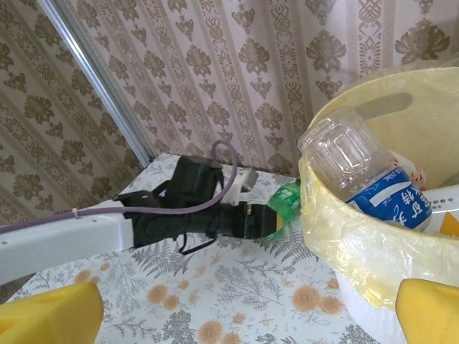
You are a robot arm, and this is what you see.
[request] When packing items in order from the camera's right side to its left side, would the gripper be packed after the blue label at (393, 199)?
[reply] yes
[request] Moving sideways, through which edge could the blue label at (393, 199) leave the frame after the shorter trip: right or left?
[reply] right
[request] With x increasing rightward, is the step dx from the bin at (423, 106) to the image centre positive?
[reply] no
